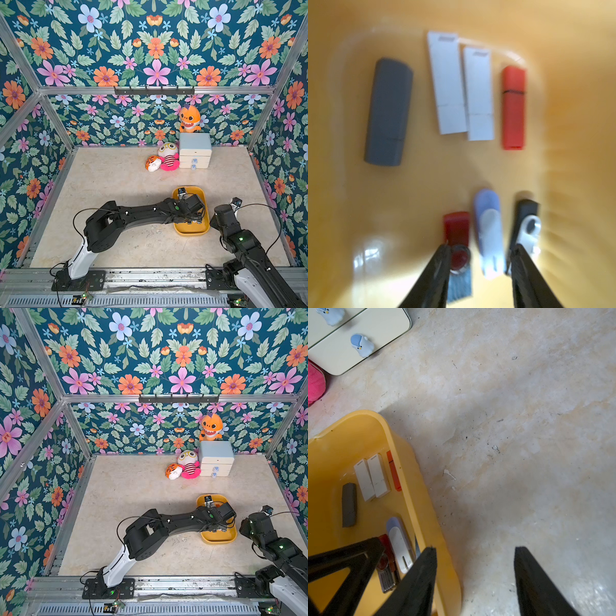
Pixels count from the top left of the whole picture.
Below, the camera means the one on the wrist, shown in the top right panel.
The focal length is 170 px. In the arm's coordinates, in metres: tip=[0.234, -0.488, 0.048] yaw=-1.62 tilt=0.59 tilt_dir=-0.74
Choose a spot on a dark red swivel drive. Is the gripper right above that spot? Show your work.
Dark red swivel drive: pixel (457, 229)
Where the gripper would land: (472, 234)
Error right in the picture ≈ -0.009 m
Error up in the picture ≈ 0.005 m
Picture right, in the arm's axes = (cos(yaw), sin(yaw)) = (cos(-1.62), sin(-1.62)) = (-0.049, -0.999)
Picture up, in the arm's axes = (-sin(yaw), cos(yaw)) = (0.999, -0.049)
Move = error right × picture right + error up × picture up = -0.009 × (-0.049, -0.999) + 0.005 × (0.999, -0.049) = (0.005, 0.009) m
Target = tip + move = (0.234, -0.488) + (0.005, 0.009) = (0.239, -0.479) m
Length of the move = √(0.005² + 0.009²) = 0.010 m
Lined up (within 0.02 m)? 0.010 < 0.02, so yes
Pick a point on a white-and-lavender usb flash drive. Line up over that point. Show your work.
White-and-lavender usb flash drive: pixel (488, 227)
Where the gripper would land: (472, 234)
Error right in the picture ≈ 0.010 m
Error up in the picture ≈ 0.005 m
Picture right, in the arm's axes = (cos(yaw), sin(yaw)) = (cos(-1.62), sin(-1.62)) = (-0.049, -0.999)
Picture up, in the arm's axes = (-sin(yaw), cos(yaw)) = (0.999, -0.049)
Move = error right × picture right + error up × picture up = 0.010 × (-0.049, -0.999) + 0.005 × (0.999, -0.049) = (0.005, -0.010) m
Target = tip + move = (0.234, -0.488) + (0.005, -0.010) = (0.239, -0.498) m
Length of the move = √(0.005² + (-0.010)²) = 0.011 m
Already lined up (within 0.02 m)? 0.011 < 0.02, so yes
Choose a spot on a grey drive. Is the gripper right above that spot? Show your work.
Grey drive: pixel (389, 112)
Where the gripper would land: (472, 234)
Error right in the picture ≈ -0.048 m
Error up in the picture ≈ 0.072 m
Picture right, in the arm's axes = (cos(yaw), sin(yaw)) = (cos(-1.62), sin(-1.62)) = (-0.049, -0.999)
Picture up, in the arm's axes = (-sin(yaw), cos(yaw)) = (0.999, -0.049)
Move = error right × picture right + error up × picture up = -0.048 × (-0.049, -0.999) + 0.072 × (0.999, -0.049) = (0.074, 0.044) m
Target = tip + move = (0.234, -0.488) + (0.074, 0.044) = (0.308, -0.444) m
Length of the move = √(0.074² + 0.044²) = 0.086 m
Lined up (within 0.02 m)? 0.086 ≥ 0.02, so no
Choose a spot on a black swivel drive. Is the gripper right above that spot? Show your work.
Black swivel drive: pixel (525, 216)
Where the gripper would land: (472, 234)
Error right in the picture ≈ 0.041 m
Error up in the picture ≈ 0.006 m
Picture right, in the arm's axes = (cos(yaw), sin(yaw)) = (cos(-1.62), sin(-1.62)) = (-0.049, -0.999)
Picture up, in the arm's axes = (-sin(yaw), cos(yaw)) = (0.999, -0.049)
Move = error right × picture right + error up × picture up = 0.041 × (-0.049, -0.999) + 0.006 × (0.999, -0.049) = (0.004, -0.041) m
Target = tip + move = (0.234, -0.488) + (0.004, -0.041) = (0.238, -0.529) m
Length of the move = √(0.004² + (-0.041)²) = 0.041 m
Lined up (within 0.02 m)? 0.041 ≥ 0.02, so no
